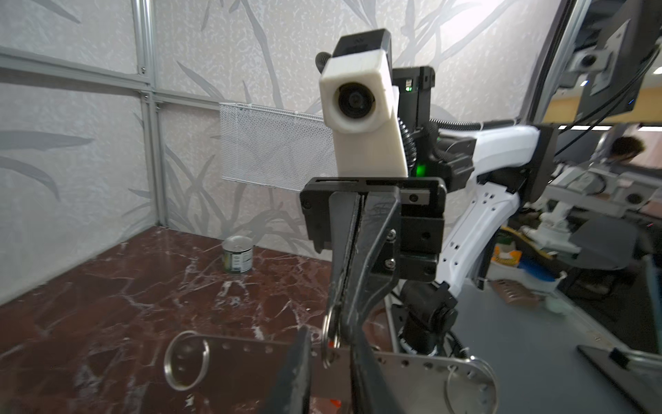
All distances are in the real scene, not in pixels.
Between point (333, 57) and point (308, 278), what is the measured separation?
552 mm

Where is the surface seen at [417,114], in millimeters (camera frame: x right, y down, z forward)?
(84, -83, 224)

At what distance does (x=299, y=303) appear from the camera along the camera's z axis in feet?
1.725

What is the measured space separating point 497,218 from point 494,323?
12.49 inches

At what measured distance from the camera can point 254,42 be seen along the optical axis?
2.030 feet

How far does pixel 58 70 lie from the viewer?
447 mm

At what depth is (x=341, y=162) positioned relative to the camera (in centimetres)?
17.0

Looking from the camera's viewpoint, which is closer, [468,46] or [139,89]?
[468,46]

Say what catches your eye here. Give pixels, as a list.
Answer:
- small ring [324, 341]

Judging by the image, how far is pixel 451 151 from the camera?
266mm

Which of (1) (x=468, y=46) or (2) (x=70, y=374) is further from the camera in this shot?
(1) (x=468, y=46)

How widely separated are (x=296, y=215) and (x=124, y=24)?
62.9cm

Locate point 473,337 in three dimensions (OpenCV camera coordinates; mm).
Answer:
(320, 272, 516)

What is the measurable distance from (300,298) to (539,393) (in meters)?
0.475

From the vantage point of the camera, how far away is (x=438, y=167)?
0.810 feet

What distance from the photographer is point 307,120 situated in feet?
2.078

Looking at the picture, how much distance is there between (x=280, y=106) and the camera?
2.167 feet

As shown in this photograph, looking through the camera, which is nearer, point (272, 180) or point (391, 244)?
point (391, 244)
